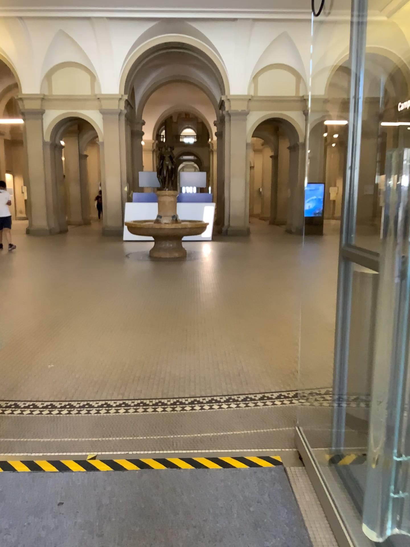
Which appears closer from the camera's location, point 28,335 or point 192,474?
point 192,474

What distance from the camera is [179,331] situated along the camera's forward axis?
4.75m

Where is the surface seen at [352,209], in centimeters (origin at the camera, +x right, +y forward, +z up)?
(71, 224, 30)

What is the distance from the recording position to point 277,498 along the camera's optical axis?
2160 millimetres

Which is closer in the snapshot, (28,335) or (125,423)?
(125,423)

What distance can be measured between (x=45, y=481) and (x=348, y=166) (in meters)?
2.16

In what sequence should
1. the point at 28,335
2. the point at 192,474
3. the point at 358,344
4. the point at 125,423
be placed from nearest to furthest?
the point at 192,474 → the point at 125,423 → the point at 358,344 → the point at 28,335

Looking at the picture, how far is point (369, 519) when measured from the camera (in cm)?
161

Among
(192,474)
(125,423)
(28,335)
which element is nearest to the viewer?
(192,474)

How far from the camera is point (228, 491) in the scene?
2.21 metres

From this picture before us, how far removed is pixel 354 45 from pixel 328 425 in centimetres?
212

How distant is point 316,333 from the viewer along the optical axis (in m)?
4.70

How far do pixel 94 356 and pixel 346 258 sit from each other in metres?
2.54

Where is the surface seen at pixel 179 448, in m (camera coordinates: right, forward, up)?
(-0.15, 2.59, -1.00)

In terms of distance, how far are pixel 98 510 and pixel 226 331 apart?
9.17 feet

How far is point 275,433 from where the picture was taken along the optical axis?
2744 millimetres

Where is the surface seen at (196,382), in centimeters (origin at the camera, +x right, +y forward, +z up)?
(-7, 349, -84)

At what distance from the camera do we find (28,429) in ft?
9.22

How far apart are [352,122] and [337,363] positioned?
1.22m

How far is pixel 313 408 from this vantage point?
3.08 m

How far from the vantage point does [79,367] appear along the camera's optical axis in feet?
12.3

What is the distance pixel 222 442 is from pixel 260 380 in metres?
0.95
